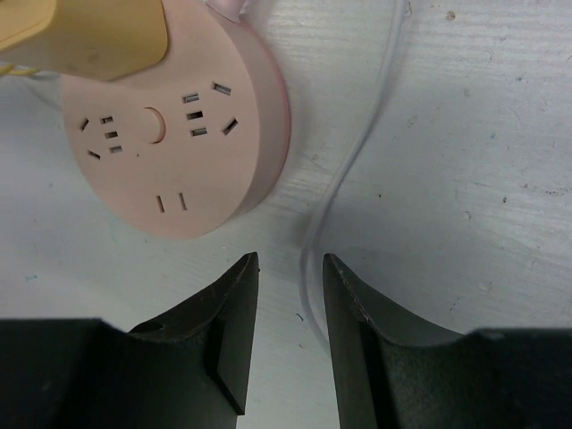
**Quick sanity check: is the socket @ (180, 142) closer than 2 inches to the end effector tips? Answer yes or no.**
no

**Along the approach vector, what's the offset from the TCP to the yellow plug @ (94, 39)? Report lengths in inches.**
around 1.0 inches

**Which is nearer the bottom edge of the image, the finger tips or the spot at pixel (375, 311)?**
the spot at pixel (375, 311)

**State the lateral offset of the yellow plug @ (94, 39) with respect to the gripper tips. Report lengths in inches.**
left 2.3 inches

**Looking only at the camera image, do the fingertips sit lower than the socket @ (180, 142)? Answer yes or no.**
yes

